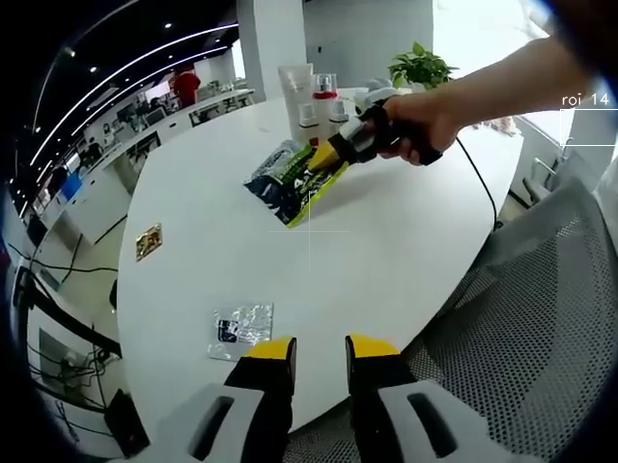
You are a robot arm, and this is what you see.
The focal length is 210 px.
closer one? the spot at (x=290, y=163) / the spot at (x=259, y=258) the spot at (x=259, y=258)
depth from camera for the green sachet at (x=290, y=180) 28.4 centimeters
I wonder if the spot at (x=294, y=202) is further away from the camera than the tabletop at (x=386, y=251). yes
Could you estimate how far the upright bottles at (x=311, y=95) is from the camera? 27.0 centimeters
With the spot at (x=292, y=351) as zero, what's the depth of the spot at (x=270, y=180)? 20.9 centimeters
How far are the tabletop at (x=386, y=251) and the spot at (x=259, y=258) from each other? 14.5 centimeters
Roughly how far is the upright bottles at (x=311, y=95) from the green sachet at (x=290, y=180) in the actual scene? 15.7 centimeters
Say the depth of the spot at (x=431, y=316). 16.9 centimeters
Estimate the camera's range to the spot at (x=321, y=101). 27.8 centimeters
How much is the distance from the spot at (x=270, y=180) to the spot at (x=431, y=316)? 28.2 centimeters
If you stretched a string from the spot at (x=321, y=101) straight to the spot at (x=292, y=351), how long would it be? 34.5 centimeters
